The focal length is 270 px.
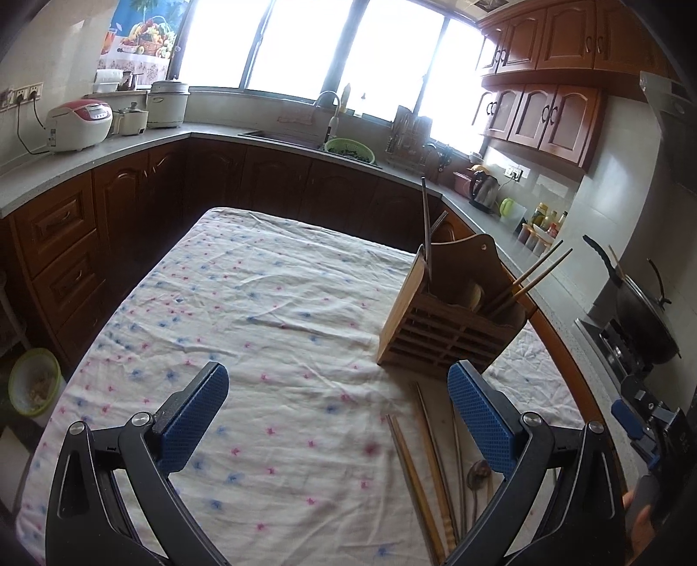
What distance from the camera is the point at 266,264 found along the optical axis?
42.6 centimetres

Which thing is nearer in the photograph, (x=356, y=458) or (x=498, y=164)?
(x=356, y=458)

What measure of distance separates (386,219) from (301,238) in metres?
0.994

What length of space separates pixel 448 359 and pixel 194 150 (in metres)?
1.518

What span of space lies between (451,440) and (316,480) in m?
0.163

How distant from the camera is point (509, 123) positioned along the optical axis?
3.607 feet

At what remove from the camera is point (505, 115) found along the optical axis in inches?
44.95

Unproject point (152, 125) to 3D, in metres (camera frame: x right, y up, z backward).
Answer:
(-1.052, 0.924, -1.069)

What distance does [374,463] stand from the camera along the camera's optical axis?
0.704 ft

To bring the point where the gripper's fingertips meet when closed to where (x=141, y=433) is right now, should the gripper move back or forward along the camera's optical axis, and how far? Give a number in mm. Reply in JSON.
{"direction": "back", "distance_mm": 77}

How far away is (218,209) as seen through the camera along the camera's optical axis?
1.772 feet

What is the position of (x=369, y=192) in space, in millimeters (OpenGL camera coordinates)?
(177, 489, -1348)

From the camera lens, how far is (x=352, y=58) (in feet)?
4.820

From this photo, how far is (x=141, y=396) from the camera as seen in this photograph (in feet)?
0.633

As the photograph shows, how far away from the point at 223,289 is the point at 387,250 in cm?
37.0

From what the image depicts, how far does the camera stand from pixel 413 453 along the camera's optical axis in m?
0.232

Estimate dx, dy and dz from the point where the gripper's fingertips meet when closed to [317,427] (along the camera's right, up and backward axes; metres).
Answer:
(-0.017, -0.102, -0.105)

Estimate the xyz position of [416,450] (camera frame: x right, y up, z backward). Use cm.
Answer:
(8.5, -17.3, -23.4)

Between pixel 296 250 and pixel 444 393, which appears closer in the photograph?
pixel 444 393

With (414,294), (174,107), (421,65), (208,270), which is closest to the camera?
(414,294)

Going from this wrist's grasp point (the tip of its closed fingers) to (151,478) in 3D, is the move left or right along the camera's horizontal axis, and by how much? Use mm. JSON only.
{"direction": "left", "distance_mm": 43}

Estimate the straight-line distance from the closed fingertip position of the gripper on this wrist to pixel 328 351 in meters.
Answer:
0.194

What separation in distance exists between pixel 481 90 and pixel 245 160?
1.744 m

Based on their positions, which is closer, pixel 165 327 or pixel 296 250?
pixel 165 327

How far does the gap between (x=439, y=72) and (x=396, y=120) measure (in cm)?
71.5

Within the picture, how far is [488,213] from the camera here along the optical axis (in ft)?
4.552

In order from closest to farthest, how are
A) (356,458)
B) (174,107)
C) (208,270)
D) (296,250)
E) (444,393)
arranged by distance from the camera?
(356,458)
(444,393)
(208,270)
(296,250)
(174,107)
